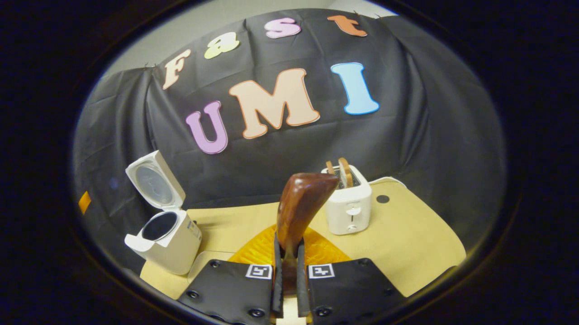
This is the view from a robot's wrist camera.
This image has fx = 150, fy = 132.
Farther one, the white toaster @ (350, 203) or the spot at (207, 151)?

spot at (207, 151)

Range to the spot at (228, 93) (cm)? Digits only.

59.8

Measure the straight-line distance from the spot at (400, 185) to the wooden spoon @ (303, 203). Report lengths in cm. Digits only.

66.1

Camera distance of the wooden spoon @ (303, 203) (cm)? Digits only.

8.1

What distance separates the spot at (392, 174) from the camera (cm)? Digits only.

64.8

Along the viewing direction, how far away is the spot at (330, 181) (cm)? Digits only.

8.2

